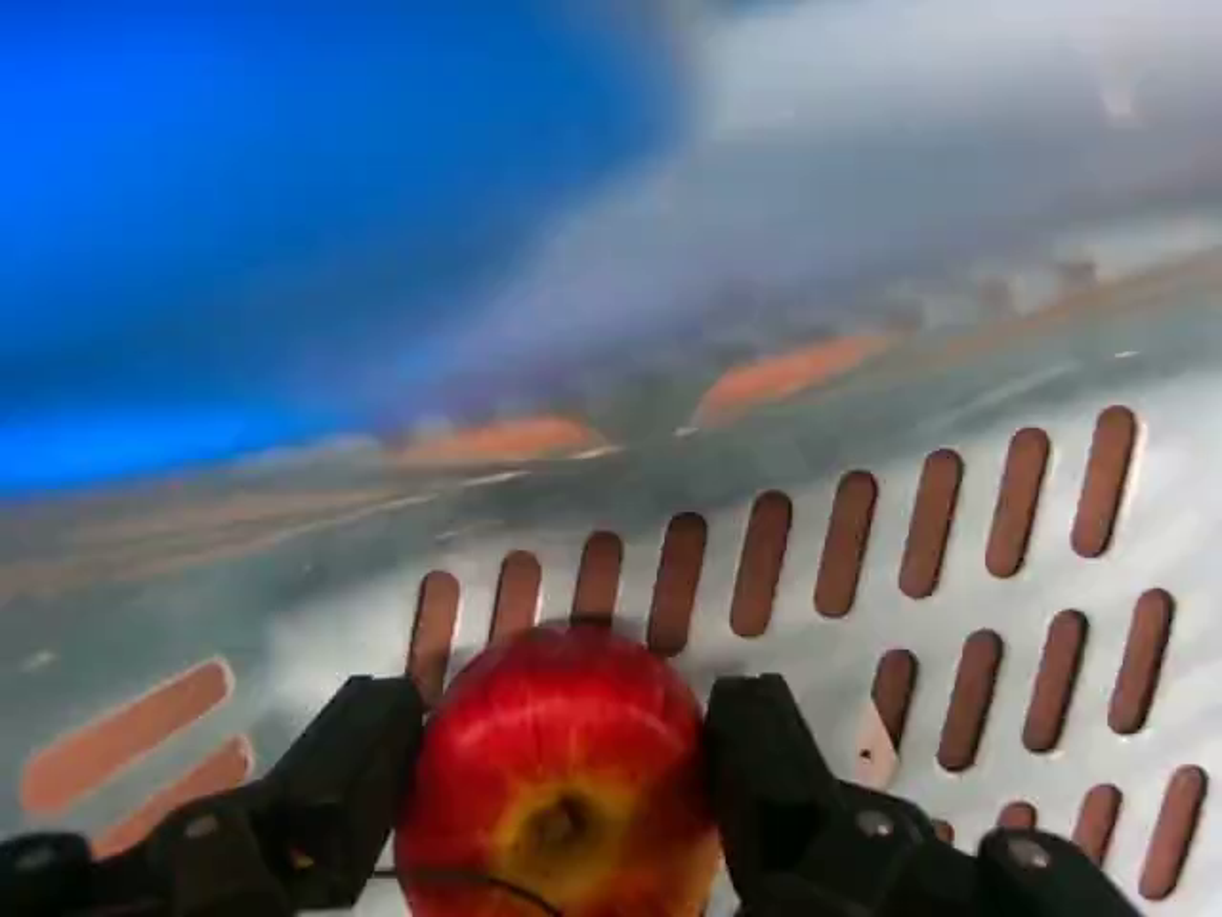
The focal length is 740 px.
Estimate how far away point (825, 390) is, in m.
0.183
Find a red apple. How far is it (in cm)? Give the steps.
Position in the image: (558, 788)
Edge pixels: (415, 771), (703, 771)
Span in the image = 703 - 415 = 288 px
Physical span ≈ 5.1 cm
Distance = focal length * physical span / span in the image = 740 * 5.1 / 288 = 13.1 cm
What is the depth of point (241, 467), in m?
0.189
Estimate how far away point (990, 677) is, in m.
0.187
